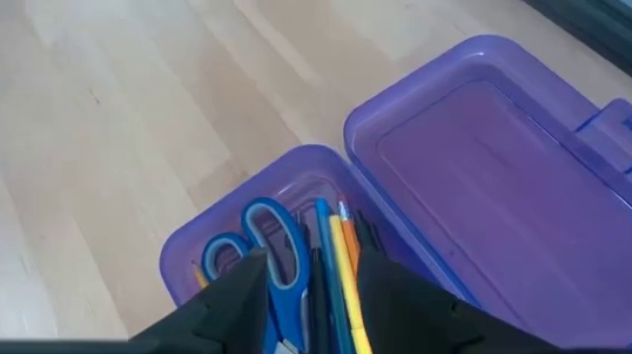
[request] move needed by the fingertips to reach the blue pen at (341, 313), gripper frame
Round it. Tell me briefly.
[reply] 3 cm right, 9 cm down and 10 cm forward from the fingertips.
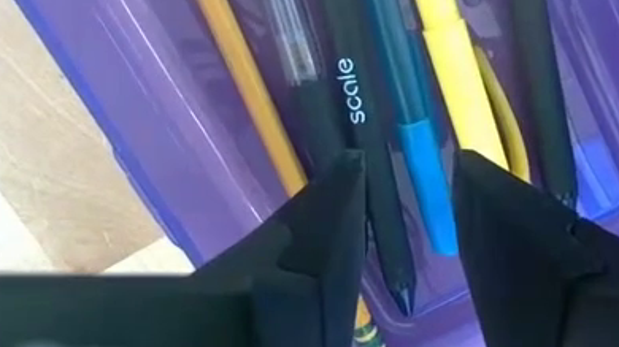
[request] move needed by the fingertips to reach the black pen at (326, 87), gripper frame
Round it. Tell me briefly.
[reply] 2 cm left, 1 cm up and 4 cm forward from the fingertips.
